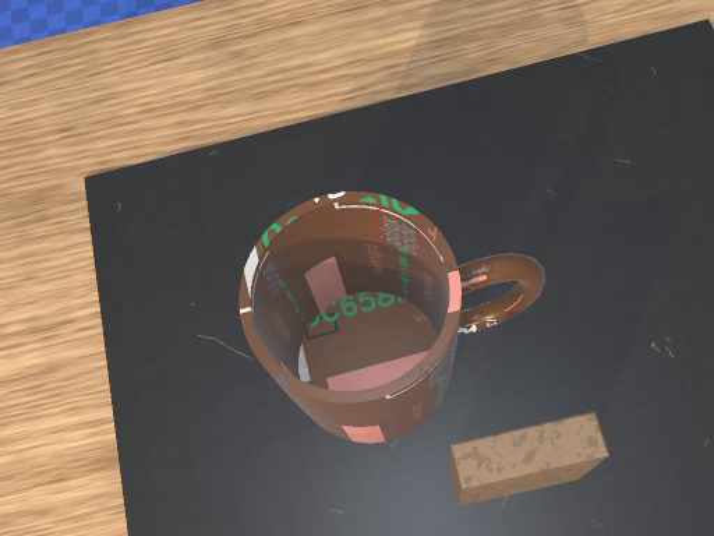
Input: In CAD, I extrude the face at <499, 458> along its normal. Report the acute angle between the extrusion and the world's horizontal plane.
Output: 90 degrees
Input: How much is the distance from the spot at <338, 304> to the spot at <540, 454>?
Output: 13 cm
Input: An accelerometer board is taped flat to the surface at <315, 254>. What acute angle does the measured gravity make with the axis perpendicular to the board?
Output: 89 degrees
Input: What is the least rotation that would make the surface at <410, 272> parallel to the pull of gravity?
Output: 2 degrees
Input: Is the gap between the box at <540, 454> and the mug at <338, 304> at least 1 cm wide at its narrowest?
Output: yes
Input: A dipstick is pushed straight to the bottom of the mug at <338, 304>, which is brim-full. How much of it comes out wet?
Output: 9 cm
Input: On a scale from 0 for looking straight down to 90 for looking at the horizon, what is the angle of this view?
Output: 22 degrees
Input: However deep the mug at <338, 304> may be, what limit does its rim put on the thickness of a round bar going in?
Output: 7 cm
